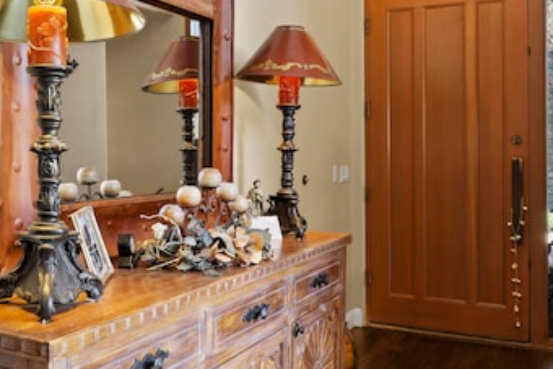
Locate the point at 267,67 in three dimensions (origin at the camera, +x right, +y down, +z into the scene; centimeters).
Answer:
(-4, -54, 307)

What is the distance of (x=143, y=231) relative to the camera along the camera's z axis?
2529mm

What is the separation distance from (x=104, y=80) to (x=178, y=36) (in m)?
0.57

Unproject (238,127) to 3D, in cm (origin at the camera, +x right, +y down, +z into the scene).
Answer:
(-20, -29, 332)

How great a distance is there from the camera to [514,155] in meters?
4.67

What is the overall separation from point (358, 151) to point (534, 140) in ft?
3.78

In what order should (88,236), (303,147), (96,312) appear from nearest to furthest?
(96,312) → (88,236) → (303,147)

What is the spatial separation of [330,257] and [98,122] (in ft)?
4.23

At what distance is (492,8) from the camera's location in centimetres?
469

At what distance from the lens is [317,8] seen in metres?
4.35

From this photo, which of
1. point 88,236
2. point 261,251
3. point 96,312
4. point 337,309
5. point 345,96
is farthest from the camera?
point 345,96

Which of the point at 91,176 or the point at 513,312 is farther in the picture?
the point at 513,312

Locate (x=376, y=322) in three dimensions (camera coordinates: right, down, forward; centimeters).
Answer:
(73, 103, 507)

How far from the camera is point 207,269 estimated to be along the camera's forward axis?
215 centimetres

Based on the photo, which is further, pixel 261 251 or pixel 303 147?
pixel 303 147

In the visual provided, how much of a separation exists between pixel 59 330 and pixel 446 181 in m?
3.83

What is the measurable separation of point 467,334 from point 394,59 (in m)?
2.01

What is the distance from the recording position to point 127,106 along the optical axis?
2403 millimetres

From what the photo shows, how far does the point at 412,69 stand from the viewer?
16.0 ft

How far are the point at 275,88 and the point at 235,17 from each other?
60 cm

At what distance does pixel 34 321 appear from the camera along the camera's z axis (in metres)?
1.48

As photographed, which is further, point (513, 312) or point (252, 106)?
point (513, 312)

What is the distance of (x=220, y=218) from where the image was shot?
116 inches
